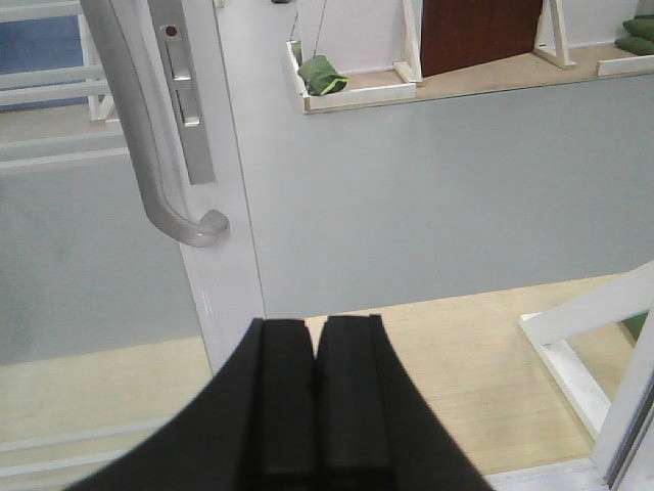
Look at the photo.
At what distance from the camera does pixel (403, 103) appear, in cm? 270.2
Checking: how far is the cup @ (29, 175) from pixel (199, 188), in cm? Not visible
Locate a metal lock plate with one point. (184, 92)
